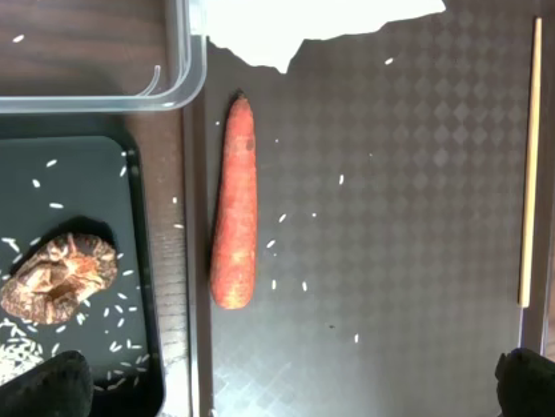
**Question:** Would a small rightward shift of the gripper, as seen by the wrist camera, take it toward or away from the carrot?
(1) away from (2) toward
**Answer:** 1

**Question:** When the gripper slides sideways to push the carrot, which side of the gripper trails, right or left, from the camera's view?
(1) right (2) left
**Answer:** 1

